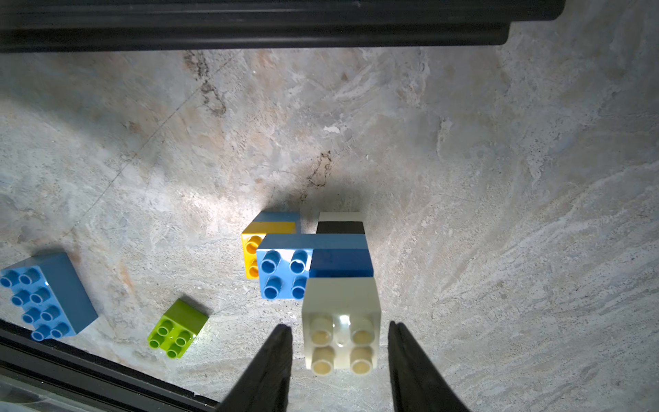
camera range to the point at (x=509, y=75)	16.4 centimeters
the point at (x=558, y=142) camera distance	18.0 centimeters
farther one between the point at (x=62, y=92) and the point at (x=80, y=263)	The point at (x=80, y=263)
the point at (x=203, y=151) distance from the point at (x=80, y=263)	14.8 centimeters
the point at (x=203, y=151) range from camera	17.2 centimeters
the point at (x=99, y=25) distance from lens	14.0 centimeters
depth of the point at (x=397, y=264)	20.8 centimeters
